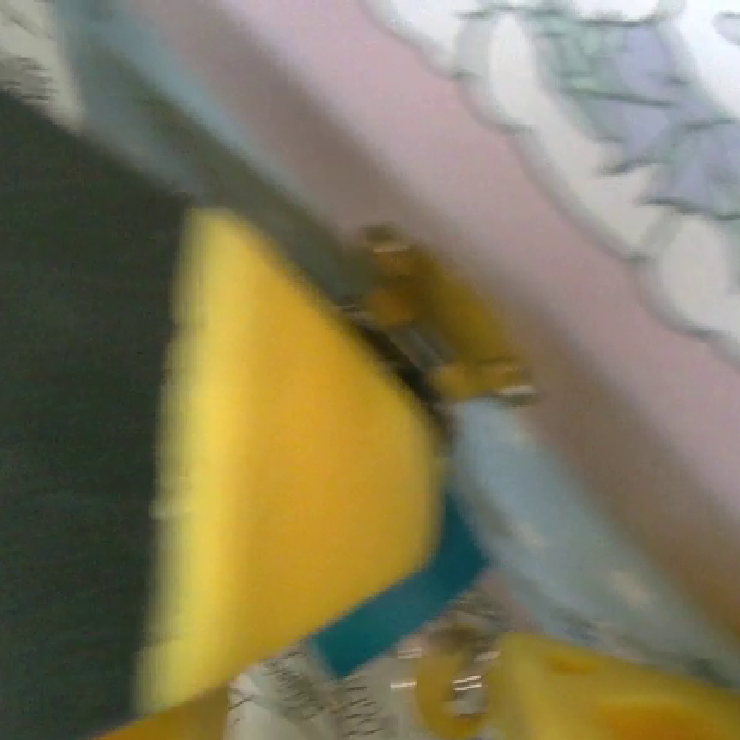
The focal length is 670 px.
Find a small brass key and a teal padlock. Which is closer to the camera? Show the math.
Small brass key: at (445, 689), depth ~ 12.3 cm
Teal padlock: at (406, 594), depth ~ 7.2 cm
Comparison: 7.2 < 12.3
Closer to the camera: teal padlock
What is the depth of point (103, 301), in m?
0.044
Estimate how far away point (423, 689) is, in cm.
12.3
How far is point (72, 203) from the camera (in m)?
0.044
